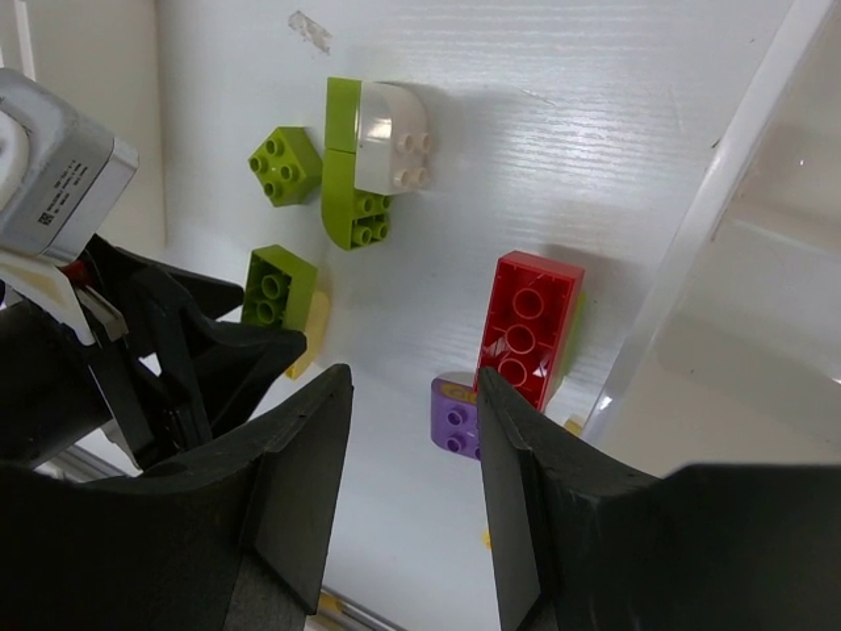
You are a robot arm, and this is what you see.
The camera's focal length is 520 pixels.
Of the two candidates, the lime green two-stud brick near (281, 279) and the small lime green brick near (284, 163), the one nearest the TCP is the lime green two-stud brick.
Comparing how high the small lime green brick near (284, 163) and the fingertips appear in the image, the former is higher.
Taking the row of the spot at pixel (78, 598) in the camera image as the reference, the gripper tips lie above it.
